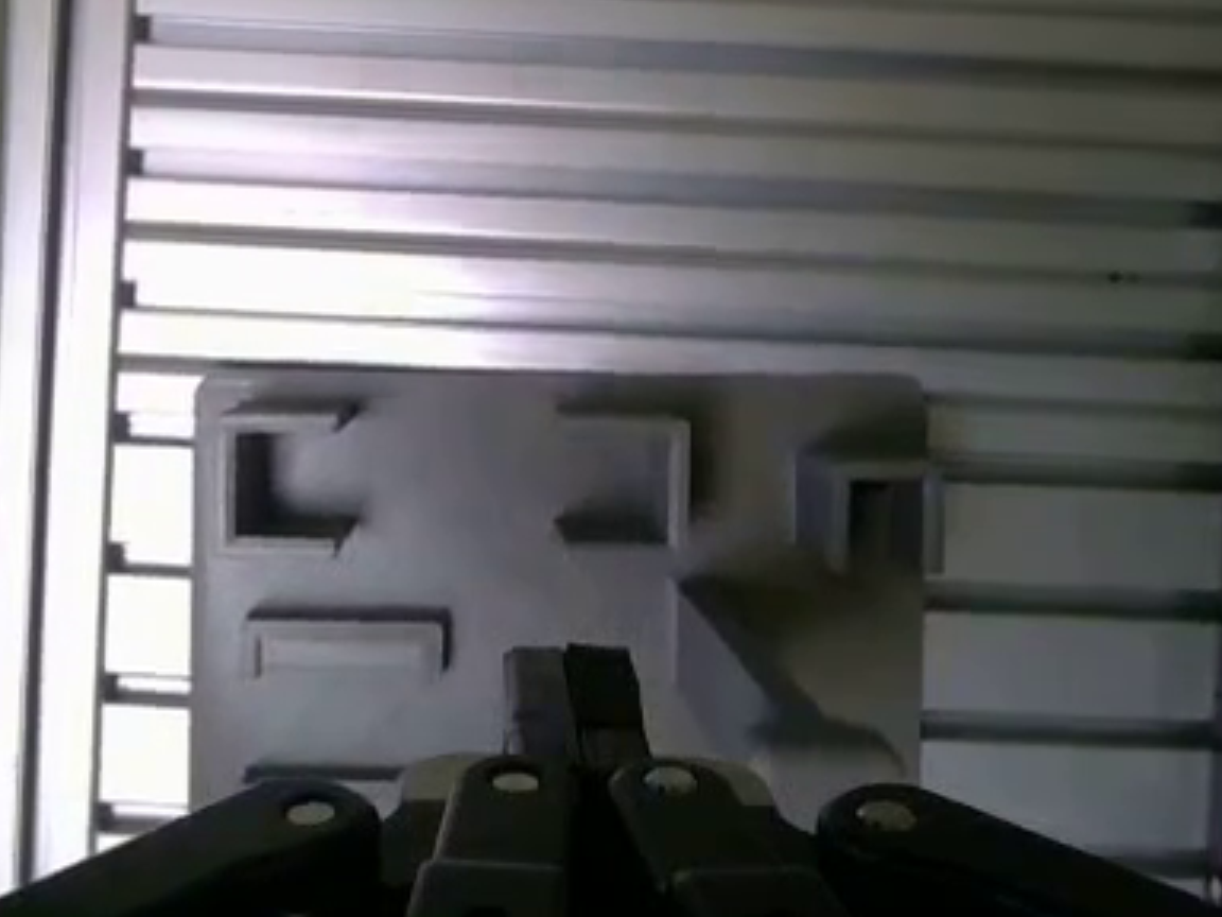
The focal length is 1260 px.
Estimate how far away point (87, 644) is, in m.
0.378
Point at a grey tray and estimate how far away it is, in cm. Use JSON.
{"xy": [494, 491], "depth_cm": 37.0}
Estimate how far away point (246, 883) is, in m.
0.102
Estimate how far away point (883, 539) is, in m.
0.357
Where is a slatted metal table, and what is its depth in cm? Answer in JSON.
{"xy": [717, 11], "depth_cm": 37.5}
